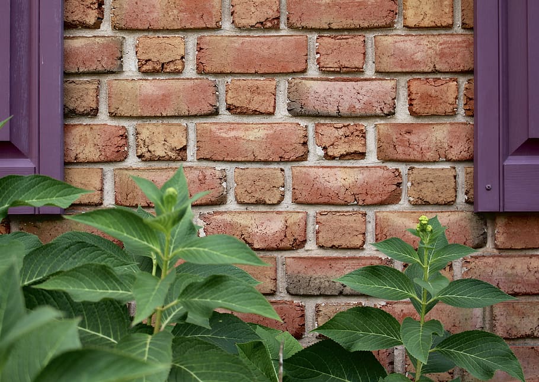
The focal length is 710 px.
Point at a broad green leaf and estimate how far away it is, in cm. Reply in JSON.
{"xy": [481, 354], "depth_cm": 107.6}
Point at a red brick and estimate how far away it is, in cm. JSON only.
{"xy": [451, 220], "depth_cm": 138.2}
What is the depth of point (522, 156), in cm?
136.9
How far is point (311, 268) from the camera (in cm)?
138.3
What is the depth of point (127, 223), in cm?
88.3
